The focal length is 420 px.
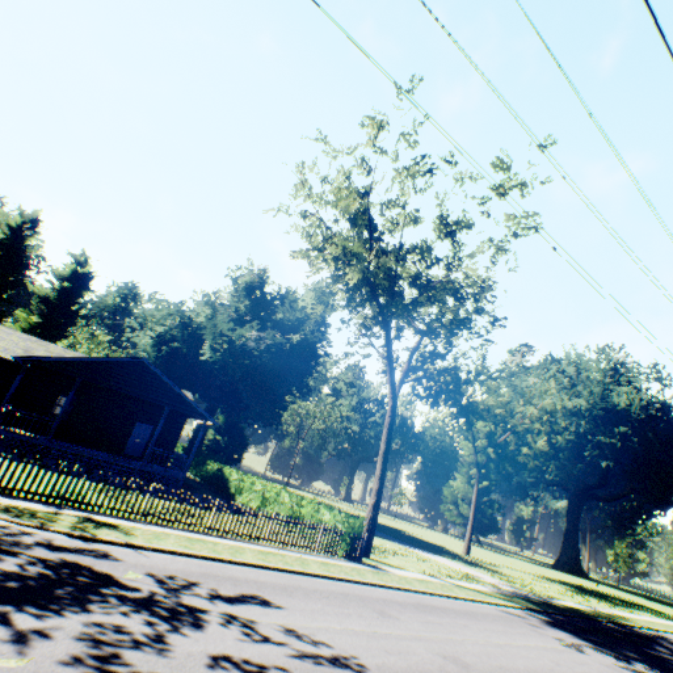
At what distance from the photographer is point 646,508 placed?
225ft

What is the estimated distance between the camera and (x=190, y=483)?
33351mm

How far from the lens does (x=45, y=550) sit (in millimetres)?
9586

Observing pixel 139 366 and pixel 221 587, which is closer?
pixel 221 587

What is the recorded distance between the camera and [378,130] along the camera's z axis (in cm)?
1969

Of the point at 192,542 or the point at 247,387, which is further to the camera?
the point at 247,387

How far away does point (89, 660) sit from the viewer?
5903mm

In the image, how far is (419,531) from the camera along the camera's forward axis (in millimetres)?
59067

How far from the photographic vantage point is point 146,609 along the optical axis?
8.00 metres

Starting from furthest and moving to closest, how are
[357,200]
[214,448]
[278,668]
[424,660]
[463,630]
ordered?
[214,448], [357,200], [463,630], [424,660], [278,668]

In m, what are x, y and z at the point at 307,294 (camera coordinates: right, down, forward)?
(-2.90, -4.43, 44.06)

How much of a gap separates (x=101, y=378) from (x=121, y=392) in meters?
1.73

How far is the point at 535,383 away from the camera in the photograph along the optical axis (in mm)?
70928

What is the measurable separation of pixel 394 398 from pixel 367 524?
6906mm

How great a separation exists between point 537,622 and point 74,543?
59.3ft

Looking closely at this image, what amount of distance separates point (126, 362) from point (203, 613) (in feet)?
65.8

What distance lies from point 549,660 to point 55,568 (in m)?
13.3

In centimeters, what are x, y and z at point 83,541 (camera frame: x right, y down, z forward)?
(-643, 521, 1113)

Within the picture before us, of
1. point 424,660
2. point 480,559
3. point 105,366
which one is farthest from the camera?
point 480,559

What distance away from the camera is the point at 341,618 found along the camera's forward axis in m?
10.7

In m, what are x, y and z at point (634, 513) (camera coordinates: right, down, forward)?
(47.47, 28.10, 64.53)

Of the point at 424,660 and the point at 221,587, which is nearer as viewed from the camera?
the point at 424,660

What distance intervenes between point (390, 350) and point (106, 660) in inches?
805
